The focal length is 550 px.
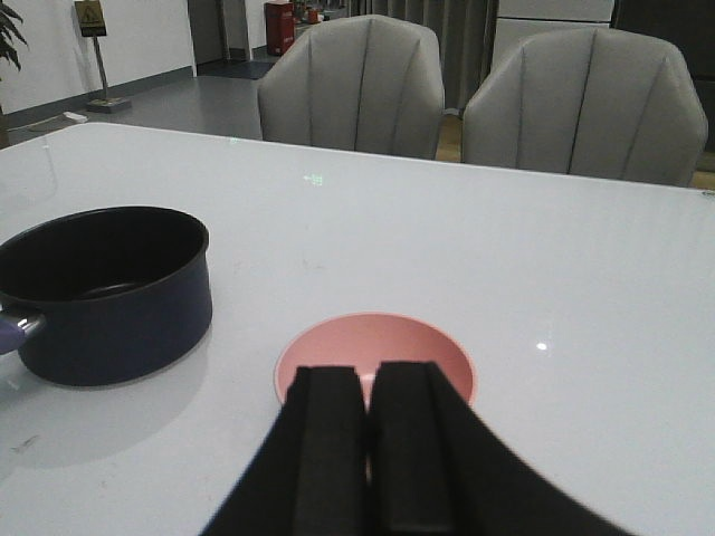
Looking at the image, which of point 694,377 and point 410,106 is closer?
point 694,377

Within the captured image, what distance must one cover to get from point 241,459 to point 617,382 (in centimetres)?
29.8

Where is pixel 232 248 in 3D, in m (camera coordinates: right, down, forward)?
(-0.143, -0.008, 0.647)

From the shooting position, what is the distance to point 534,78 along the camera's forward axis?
1214 mm

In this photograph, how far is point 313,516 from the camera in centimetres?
7.8

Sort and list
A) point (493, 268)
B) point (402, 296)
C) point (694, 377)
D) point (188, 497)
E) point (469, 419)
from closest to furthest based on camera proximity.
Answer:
1. point (469, 419)
2. point (188, 497)
3. point (694, 377)
4. point (402, 296)
5. point (493, 268)

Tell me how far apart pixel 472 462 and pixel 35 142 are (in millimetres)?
1110

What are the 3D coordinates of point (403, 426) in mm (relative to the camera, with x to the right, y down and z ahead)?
(9, 30, 98)

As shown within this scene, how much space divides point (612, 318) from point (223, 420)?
0.364m

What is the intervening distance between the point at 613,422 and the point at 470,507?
0.383 meters

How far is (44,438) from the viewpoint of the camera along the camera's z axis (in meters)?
0.393

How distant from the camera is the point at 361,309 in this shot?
534 millimetres

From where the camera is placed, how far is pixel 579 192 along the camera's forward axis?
31.22 inches

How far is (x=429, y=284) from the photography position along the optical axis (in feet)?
1.895

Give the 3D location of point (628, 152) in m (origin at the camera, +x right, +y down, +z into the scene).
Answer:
(0.577, -0.216, 1.168)

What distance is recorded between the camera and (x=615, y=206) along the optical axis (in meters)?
0.753

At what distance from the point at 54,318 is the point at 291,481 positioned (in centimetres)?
37.8

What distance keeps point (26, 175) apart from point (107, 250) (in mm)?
420

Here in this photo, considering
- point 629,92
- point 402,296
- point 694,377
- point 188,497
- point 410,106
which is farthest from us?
point 410,106

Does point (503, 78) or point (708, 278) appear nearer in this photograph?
point (708, 278)

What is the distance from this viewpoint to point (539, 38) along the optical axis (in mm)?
1223

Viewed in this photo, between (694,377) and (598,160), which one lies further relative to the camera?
(598,160)

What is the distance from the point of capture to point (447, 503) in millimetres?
83
